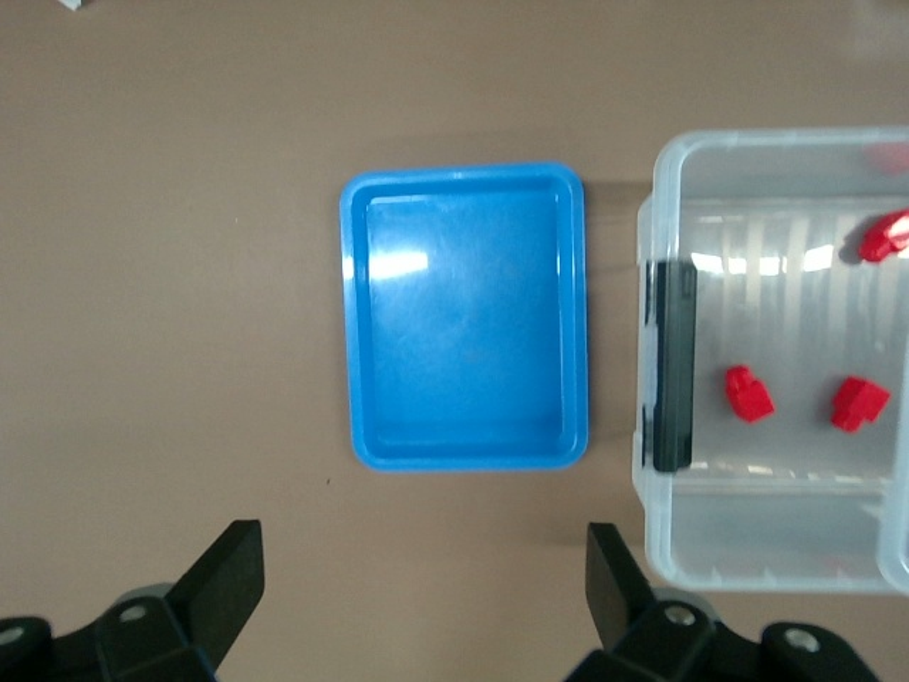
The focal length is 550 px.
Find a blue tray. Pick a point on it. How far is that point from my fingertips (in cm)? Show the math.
Where the fingertips would meet: at (424, 555), depth ≈ 16.4 cm
Blue tray: at (465, 297), depth ≈ 62.8 cm
Forward = object depth − fingertip depth = 62.8 − 16.4 = 46.4 cm
Right of the fingertips ≈ 1.7 cm
Down from the fingertips ≈ -11.8 cm
Straight-line distance = √(forward² + right² + down²) = √(46.4² + 1.7² + (-11.8)²) = 47.9 cm
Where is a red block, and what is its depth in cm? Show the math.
Pixel: (746, 391)
Opposite edges: (735, 366), (759, 419)
Size in pixels = √((759 − 735)² + (419 − 366)²) = 58 px
Real size ≈ 6.1 cm
Distance = focal length × real size / size in pixels = 550 × 6.1 / 58 = 57.8 cm
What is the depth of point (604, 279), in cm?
61.6
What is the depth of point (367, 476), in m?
0.65
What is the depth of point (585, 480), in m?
0.64
